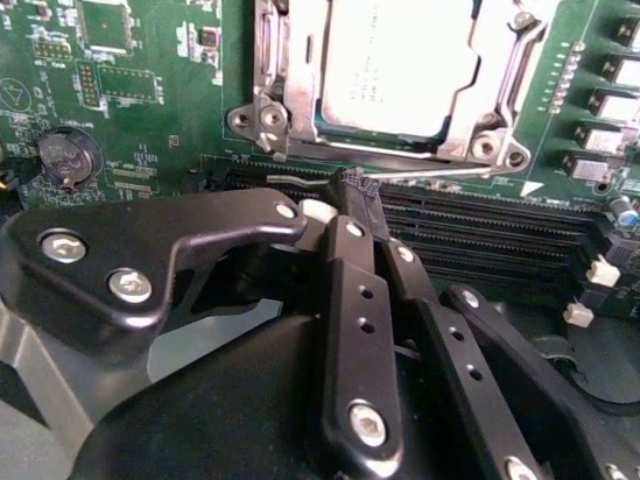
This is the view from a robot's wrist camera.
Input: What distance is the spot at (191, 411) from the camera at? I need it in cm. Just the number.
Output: 6.3
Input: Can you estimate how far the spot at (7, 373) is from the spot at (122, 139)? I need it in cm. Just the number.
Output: 11.4
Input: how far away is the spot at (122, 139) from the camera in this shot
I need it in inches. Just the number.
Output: 6.7
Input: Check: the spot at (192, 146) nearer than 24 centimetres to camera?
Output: Yep
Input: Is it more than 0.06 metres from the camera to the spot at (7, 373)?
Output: Yep
